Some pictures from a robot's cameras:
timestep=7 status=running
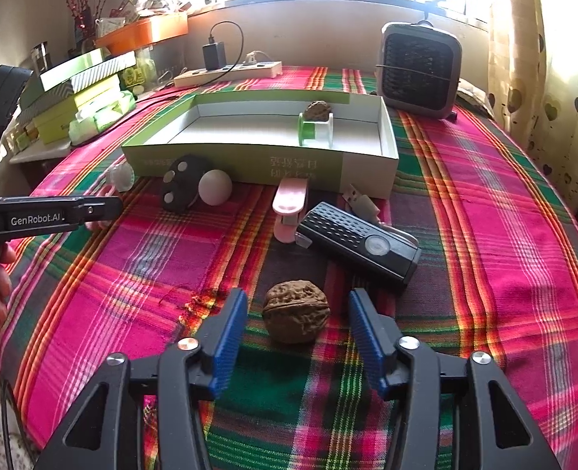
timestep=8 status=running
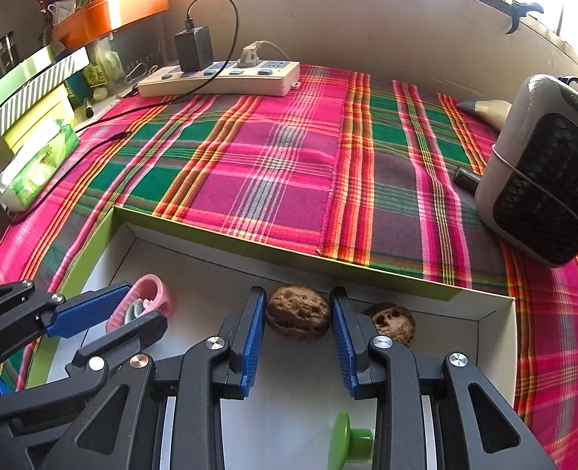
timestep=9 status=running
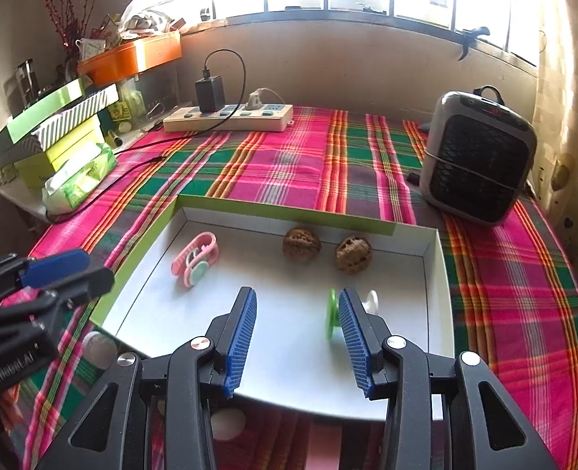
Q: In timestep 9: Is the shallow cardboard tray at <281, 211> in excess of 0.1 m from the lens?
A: Yes.
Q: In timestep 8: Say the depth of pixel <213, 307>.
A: 0.132 m.
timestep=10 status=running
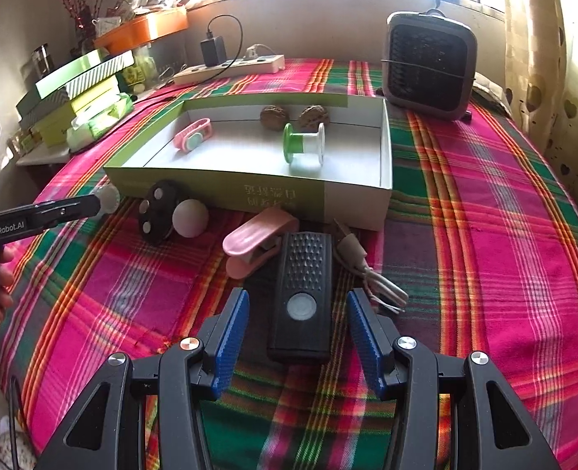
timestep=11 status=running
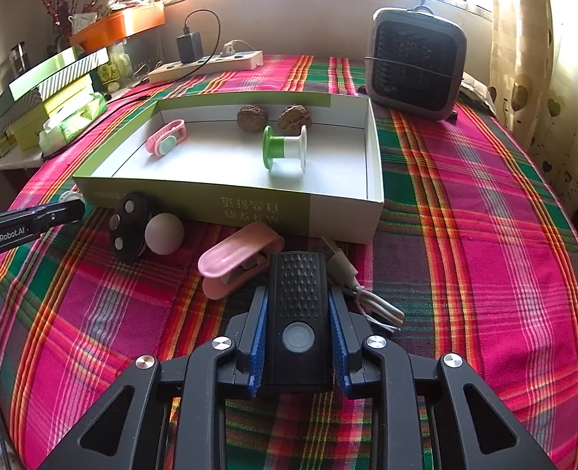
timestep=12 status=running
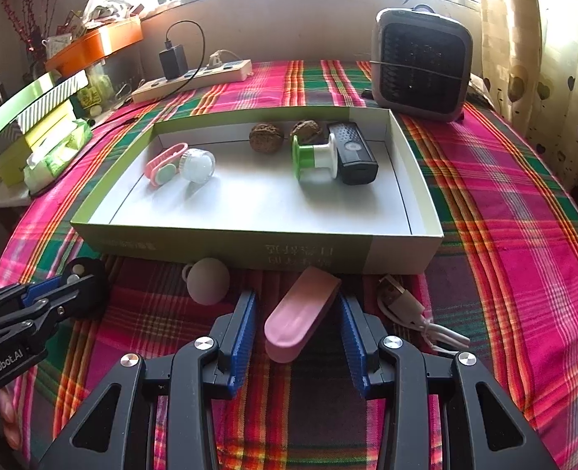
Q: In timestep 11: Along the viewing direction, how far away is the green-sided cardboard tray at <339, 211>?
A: 0.128 m.
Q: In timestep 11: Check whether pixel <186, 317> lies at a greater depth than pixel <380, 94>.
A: No.
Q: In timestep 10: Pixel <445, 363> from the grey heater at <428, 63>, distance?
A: 0.294 m.
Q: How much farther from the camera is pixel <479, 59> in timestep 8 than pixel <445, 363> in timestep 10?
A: 0.196 m.
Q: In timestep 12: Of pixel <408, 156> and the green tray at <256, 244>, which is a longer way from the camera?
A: Pixel <408, 156>.
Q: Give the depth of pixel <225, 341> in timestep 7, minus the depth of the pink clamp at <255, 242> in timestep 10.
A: -0.050 m.
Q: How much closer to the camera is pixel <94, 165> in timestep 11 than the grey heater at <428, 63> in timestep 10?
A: 0.032 m.
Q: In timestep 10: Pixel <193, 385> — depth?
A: 0.064 m.
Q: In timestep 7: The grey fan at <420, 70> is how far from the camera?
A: 0.245 m.
